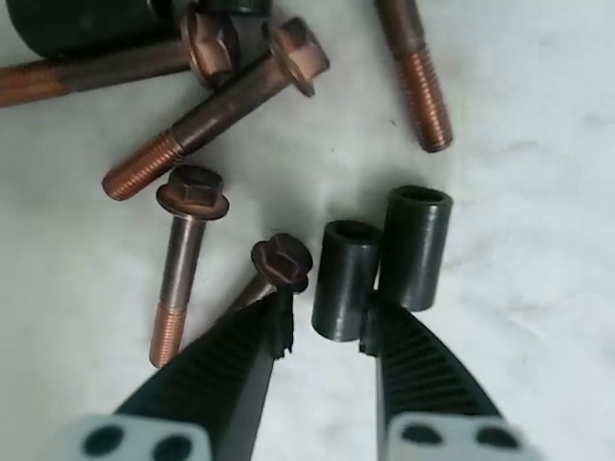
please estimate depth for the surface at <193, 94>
approx. 5 in
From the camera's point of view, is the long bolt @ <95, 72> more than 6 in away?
no
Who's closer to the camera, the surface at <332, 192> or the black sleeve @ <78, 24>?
the black sleeve @ <78, 24>
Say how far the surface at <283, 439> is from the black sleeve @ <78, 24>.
approx. 6 in
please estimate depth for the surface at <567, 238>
approx. 5 in
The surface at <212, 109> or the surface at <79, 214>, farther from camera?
the surface at <79, 214>
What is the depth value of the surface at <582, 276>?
approx. 6 in
